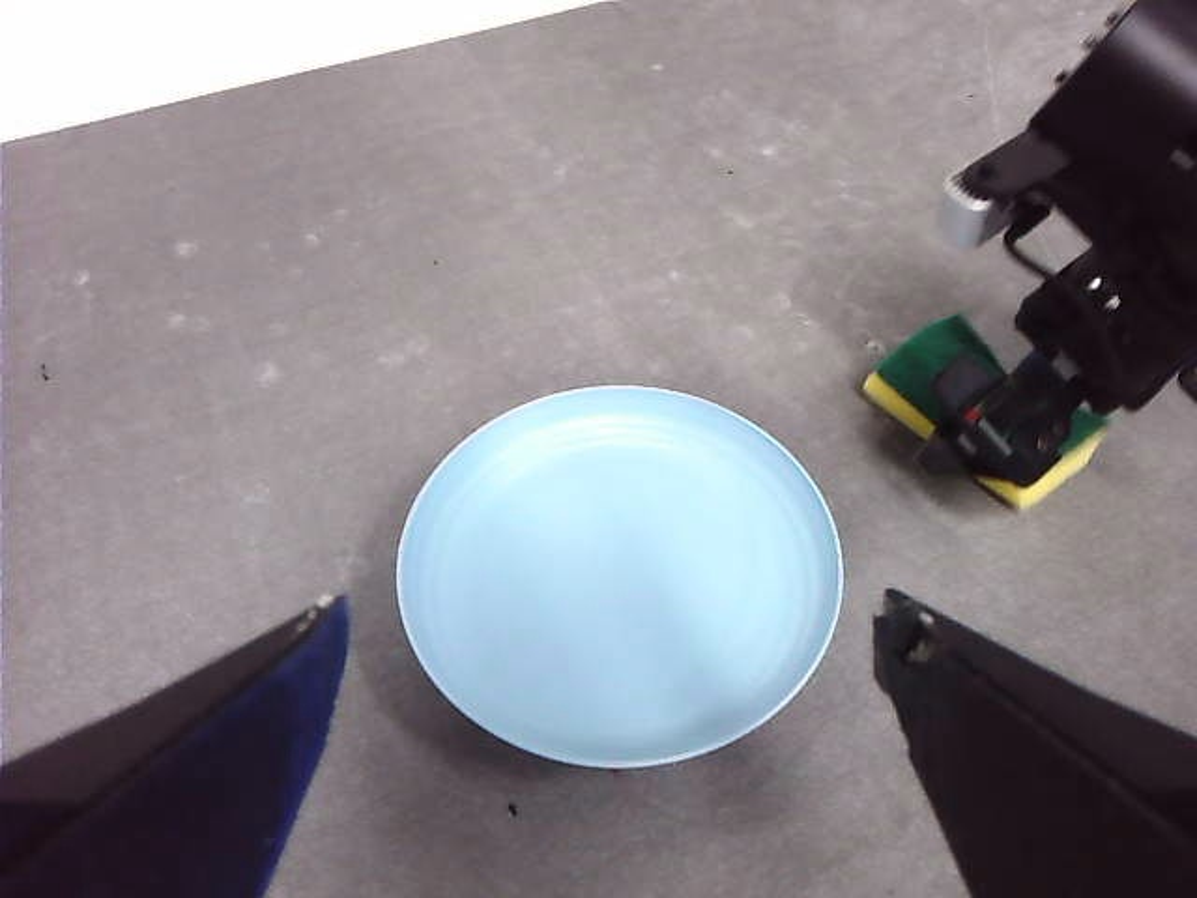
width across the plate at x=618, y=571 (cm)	19.8
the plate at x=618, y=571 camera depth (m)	0.401
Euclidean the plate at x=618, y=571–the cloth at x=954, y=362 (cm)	18.8
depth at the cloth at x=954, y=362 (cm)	40.4
